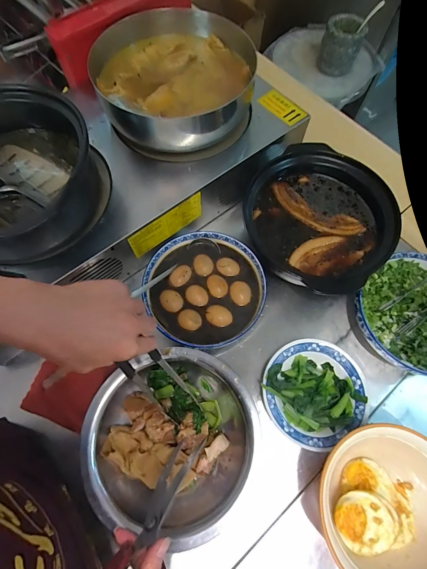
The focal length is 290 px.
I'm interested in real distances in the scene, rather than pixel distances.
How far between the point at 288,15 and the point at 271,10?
141 mm

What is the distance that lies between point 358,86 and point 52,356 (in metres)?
1.313

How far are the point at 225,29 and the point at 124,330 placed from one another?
1.973 ft

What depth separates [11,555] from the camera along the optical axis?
0.243 m

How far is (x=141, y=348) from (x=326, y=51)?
124.4 centimetres

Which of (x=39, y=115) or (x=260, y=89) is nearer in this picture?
(x=39, y=115)

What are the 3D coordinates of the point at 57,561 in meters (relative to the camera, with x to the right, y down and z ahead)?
(-0.161, 0.284, 0.301)

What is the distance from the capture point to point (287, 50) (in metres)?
1.098

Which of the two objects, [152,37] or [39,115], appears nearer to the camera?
[39,115]

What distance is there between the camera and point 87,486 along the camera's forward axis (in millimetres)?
419

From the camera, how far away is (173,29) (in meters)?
0.579

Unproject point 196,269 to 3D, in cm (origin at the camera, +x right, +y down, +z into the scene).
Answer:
(-3.2, -3.0, 56.3)

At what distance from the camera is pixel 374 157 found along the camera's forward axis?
76.3 centimetres

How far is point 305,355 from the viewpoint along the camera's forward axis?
0.511m

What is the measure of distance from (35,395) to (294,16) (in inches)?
61.60

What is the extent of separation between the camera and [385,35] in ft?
3.656

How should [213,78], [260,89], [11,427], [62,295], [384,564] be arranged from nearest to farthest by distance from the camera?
[62,295], [384,564], [11,427], [213,78], [260,89]

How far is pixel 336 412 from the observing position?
0.474 m

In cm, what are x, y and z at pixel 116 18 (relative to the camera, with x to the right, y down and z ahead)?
(-18.6, -50.8, 56.1)

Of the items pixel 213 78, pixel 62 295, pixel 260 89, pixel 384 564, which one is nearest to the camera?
pixel 62 295

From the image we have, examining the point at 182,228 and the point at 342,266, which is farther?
the point at 182,228

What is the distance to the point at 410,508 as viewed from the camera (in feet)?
1.443
